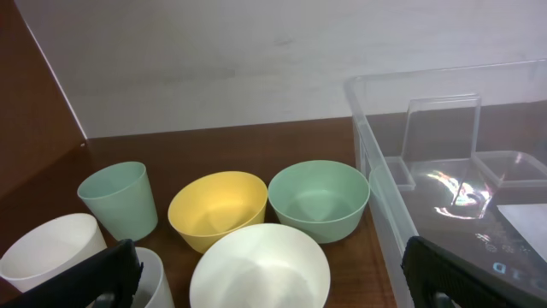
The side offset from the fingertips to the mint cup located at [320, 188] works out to 6.3 cm to the right.
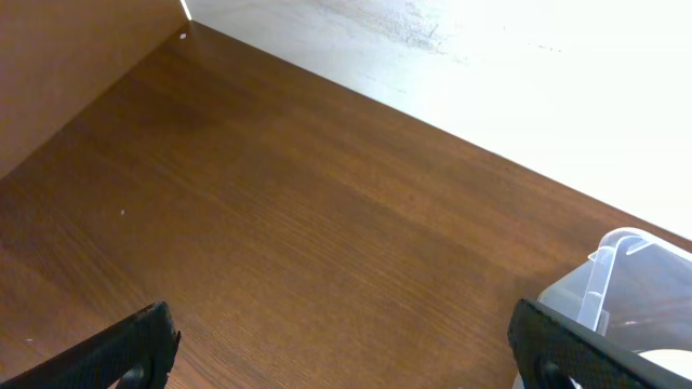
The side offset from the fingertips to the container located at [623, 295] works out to 28.5 cm to the right.
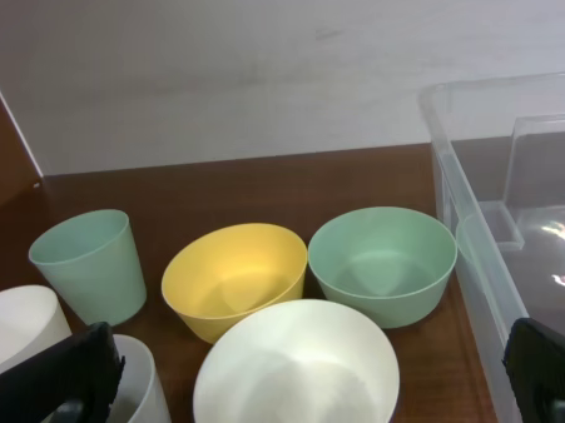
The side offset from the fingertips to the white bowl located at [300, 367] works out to 1.2 cm to the left.
